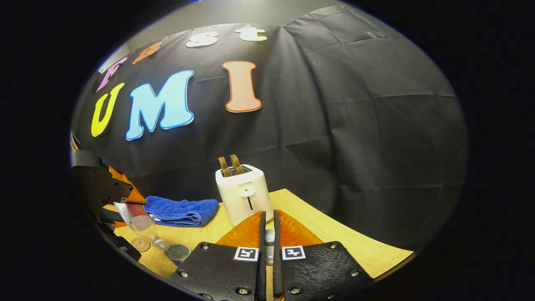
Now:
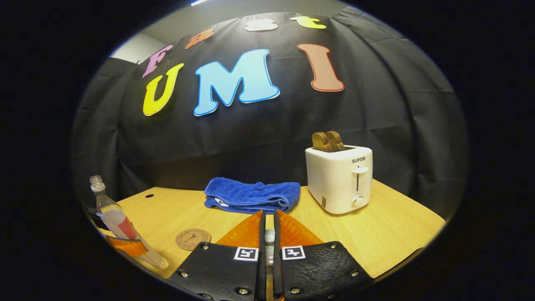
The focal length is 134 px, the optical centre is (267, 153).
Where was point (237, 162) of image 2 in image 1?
[163, 183]
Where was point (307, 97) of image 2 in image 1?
[222, 119]
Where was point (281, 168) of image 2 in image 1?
[199, 186]
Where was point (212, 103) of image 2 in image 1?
[139, 128]
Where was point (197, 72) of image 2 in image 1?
[131, 94]
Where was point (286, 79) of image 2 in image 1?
[204, 102]
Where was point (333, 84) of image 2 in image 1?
[249, 104]
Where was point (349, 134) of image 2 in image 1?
[264, 152]
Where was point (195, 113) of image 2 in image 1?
[127, 138]
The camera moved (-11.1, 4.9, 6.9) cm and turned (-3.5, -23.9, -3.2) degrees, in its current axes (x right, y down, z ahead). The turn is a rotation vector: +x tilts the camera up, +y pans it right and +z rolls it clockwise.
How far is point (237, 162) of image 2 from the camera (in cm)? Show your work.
Match in image 1: (163, 183)
Lens distortion: too large to triangulate
Depth by eye ~ 47.8 cm
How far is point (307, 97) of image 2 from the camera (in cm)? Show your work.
Match in image 1: (222, 119)
Lens distortion: too large to triangulate
Depth by eye ~ 43.9 cm
